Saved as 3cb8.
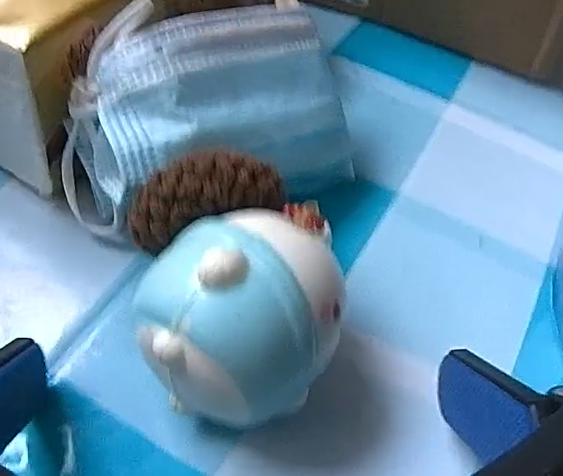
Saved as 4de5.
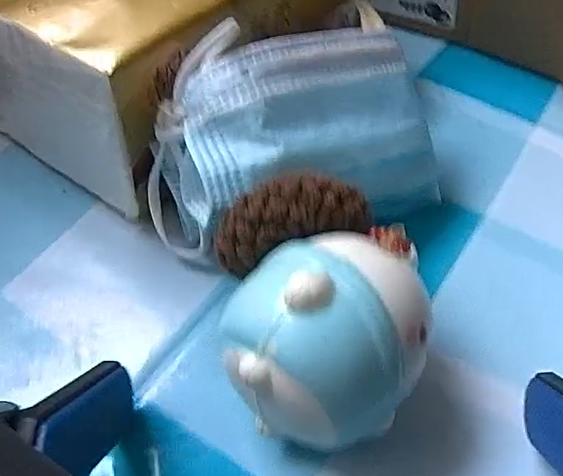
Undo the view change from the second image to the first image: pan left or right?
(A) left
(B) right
(A)
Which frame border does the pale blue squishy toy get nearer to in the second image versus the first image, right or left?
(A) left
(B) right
(B)
